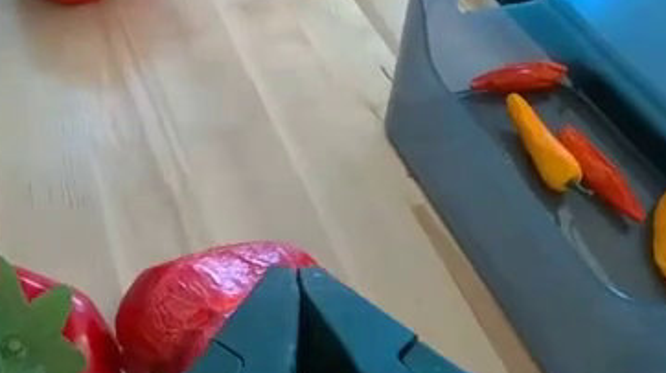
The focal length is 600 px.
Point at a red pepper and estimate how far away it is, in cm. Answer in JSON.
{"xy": [608, 180], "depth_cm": 27.8}
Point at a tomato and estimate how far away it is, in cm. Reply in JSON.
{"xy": [50, 344], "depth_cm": 15.5}
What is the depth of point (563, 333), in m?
0.210
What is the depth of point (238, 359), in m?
0.069
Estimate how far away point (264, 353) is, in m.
0.071
